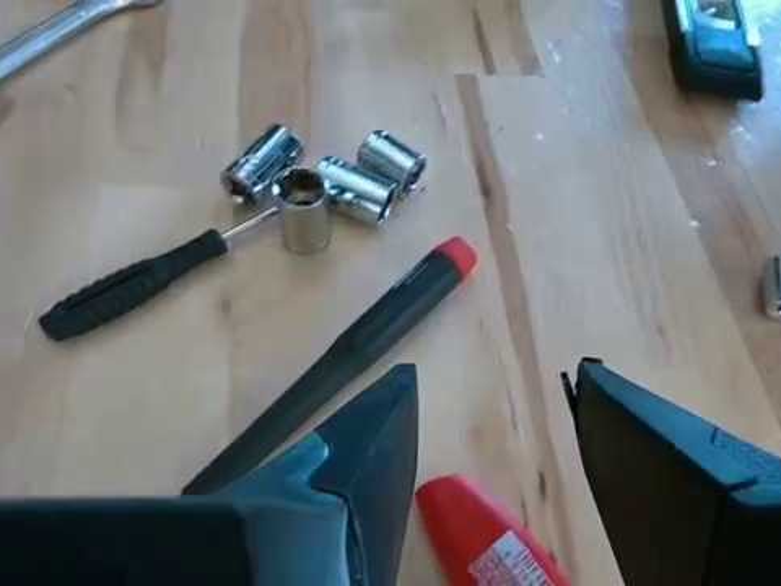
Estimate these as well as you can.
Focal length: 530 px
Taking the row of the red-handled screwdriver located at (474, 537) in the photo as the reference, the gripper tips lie above it.
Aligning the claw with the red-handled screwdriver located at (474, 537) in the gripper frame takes 0.005 m to the left and 0.050 m down.
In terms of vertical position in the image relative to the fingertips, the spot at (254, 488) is further down.
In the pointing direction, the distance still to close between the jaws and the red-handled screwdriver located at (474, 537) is 0.008 m.
